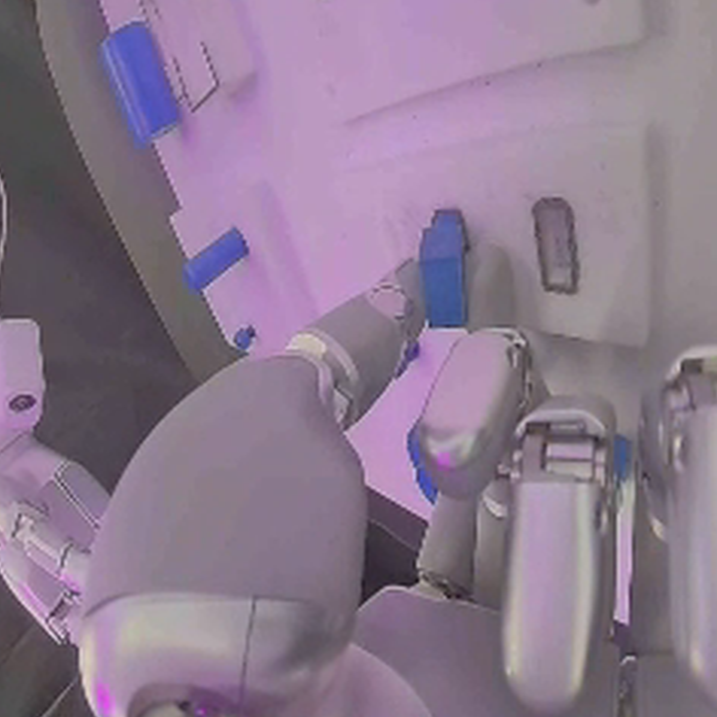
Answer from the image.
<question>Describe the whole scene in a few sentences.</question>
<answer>A grey robotic hand with jointed fingers reaches over a pale surface tinted pink and purple, with a blue piece near its fingertips. More blue pieces lie towards the left edge of the surface, and a pale panel with a dark-edged slot is on the right. Part of another pale mechanical device shows at the left, against a dark background.</answer>
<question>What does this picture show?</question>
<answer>It shows a robotic hand holding or touching a blue piece above a pale, pink-tinted surface with other blue pieces on it.</answer>
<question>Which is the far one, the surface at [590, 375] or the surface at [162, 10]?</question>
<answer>The surface at [162, 10].</answer>
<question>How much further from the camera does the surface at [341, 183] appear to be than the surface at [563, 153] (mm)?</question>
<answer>Approx. 76 mm.</answer>
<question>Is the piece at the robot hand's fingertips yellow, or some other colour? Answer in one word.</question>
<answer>Blue</answer>
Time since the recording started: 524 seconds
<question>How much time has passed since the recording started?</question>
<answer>524 seconds have passed since the recording started.</answer>
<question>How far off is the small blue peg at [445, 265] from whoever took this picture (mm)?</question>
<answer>Approx. 111 mm.</answer>
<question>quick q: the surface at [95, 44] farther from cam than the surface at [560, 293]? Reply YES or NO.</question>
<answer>YES.</answer>
